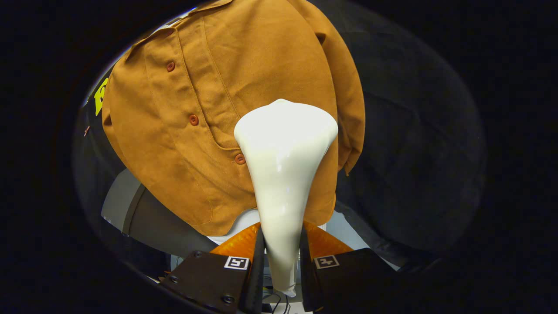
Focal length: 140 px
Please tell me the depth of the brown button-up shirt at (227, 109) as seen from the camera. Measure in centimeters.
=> It's roughly 14.3 cm from the lens.
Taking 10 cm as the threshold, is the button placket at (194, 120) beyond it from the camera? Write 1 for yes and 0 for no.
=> 1
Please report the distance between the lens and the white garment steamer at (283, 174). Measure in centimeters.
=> Around 11.8 cm.
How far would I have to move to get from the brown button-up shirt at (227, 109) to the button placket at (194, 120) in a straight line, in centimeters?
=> They're about 4.7 cm apart.
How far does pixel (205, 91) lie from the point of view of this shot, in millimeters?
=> Looks like 127 mm.
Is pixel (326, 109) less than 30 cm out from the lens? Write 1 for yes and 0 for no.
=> 1
